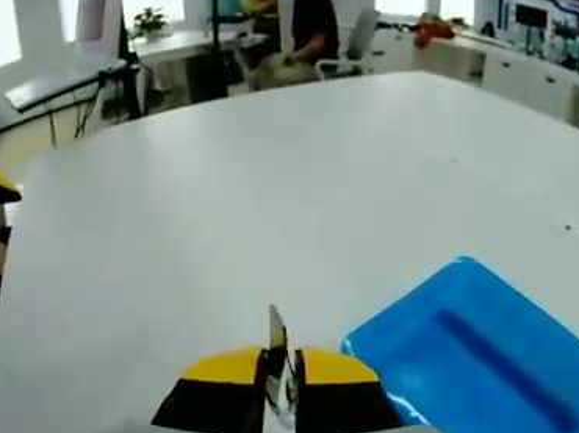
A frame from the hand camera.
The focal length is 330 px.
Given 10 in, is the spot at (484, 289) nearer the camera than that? yes
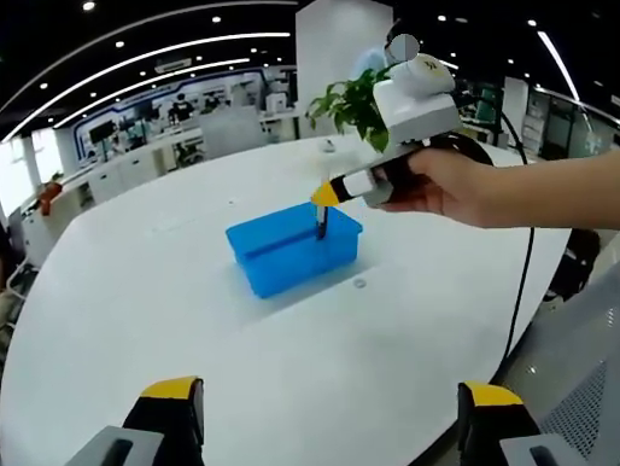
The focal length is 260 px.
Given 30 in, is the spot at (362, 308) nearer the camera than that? yes
